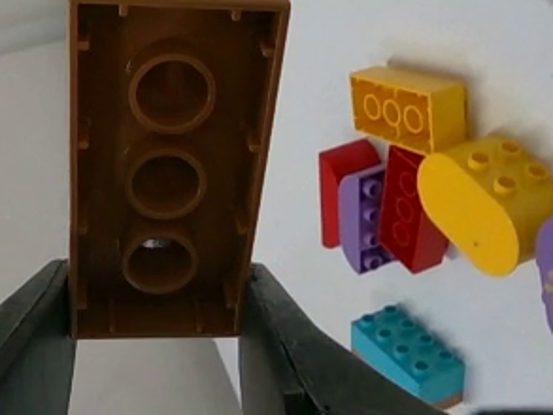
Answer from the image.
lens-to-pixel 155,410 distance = 0.858 metres.
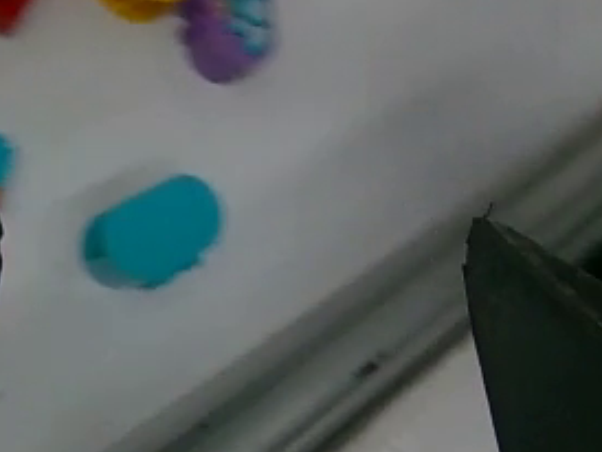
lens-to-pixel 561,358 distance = 0.106 metres.
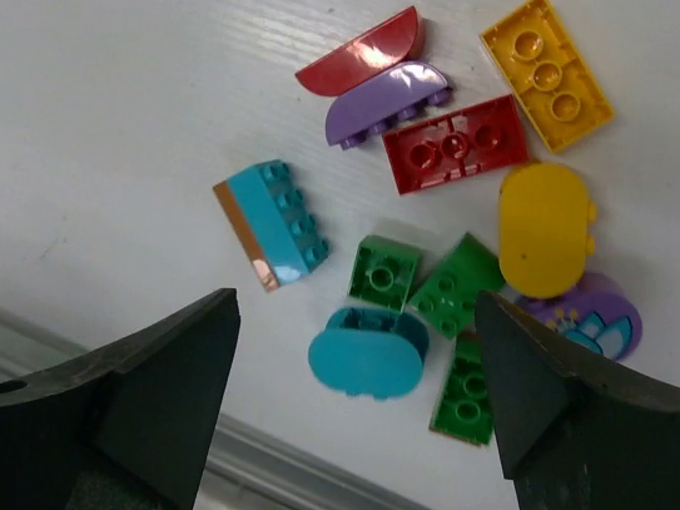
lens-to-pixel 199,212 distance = 0.313 metres.
